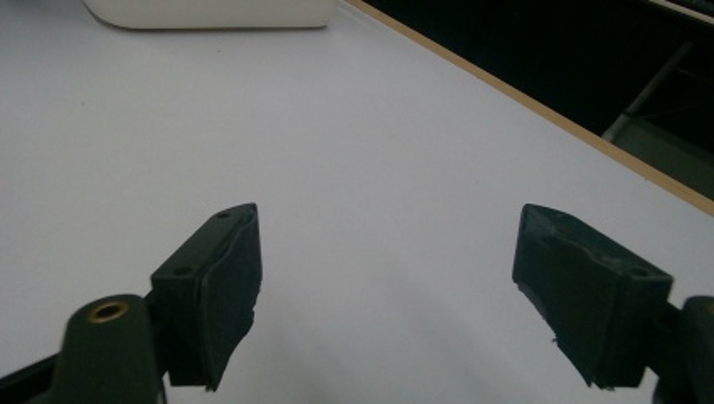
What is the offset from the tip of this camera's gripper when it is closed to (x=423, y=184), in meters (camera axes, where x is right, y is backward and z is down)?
(0.037, -0.138, -0.018)

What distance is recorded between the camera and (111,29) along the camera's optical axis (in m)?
0.299

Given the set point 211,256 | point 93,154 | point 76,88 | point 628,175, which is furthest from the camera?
point 628,175

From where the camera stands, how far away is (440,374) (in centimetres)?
15.4

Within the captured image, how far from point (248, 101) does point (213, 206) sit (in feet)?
0.367

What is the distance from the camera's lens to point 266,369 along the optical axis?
0.458 feet

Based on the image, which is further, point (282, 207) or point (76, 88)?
point (76, 88)

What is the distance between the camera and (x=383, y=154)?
266 millimetres

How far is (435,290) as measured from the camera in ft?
0.610

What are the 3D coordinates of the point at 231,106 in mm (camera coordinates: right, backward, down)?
(-89, -262, -68)

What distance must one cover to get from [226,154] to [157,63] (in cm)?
12.2

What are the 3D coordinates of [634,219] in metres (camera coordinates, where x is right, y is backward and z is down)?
(0.215, -0.281, 0.014)

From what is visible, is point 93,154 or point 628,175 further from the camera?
point 628,175

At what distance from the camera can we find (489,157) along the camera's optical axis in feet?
0.980

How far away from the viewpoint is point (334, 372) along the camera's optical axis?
5.69 inches

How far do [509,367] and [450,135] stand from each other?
7.75 inches

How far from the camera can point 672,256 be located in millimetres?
256

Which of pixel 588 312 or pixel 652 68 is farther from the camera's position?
pixel 652 68

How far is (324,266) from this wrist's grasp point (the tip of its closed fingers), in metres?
0.077

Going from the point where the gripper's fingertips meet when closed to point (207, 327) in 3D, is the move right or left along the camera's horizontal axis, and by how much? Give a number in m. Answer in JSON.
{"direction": "left", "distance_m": 0.036}

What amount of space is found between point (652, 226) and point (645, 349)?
0.909ft

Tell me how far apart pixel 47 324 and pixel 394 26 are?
0.551 m

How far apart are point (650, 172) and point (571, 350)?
1.437 ft

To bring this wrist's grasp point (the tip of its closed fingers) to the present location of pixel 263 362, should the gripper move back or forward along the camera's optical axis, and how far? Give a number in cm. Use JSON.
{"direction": "forward", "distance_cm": 2.9}

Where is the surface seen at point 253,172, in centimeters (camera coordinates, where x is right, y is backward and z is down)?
(-6.1, -21.7, -1.7)

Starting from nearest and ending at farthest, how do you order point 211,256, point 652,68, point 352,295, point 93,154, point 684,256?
point 211,256, point 352,295, point 93,154, point 684,256, point 652,68

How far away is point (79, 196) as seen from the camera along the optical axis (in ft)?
0.574
